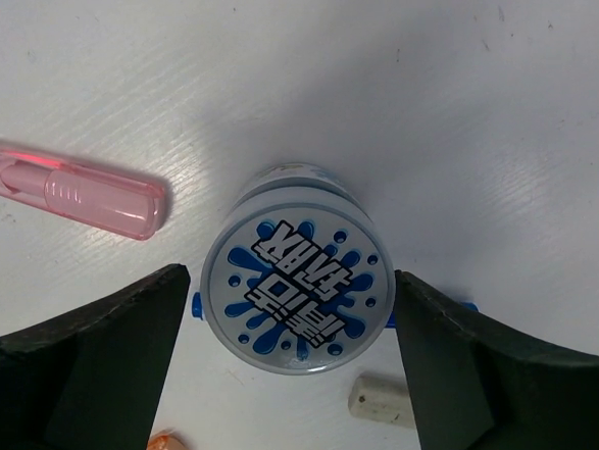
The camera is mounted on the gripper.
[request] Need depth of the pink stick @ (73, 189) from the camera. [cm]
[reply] Roughly 17.6 cm.
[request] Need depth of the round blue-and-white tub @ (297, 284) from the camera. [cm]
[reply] Roughly 12.7 cm.
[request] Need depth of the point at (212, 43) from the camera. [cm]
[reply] Roughly 16.9 cm.
